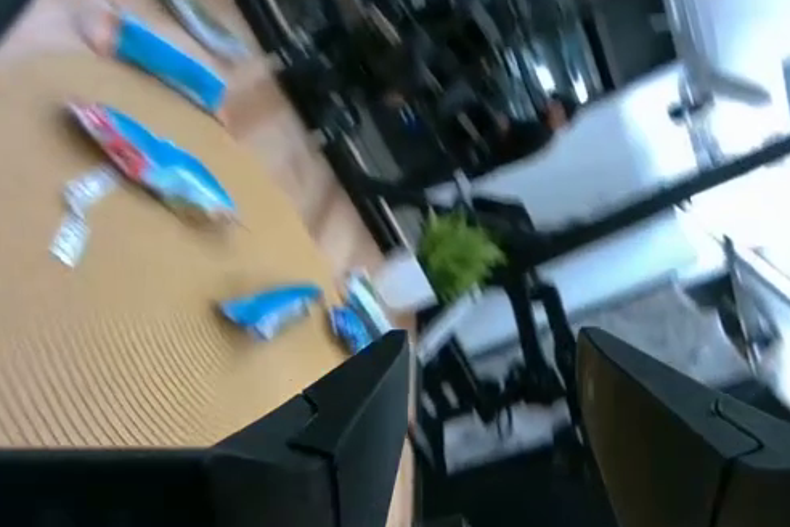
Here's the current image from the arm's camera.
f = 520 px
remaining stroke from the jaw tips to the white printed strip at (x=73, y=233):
147 mm.
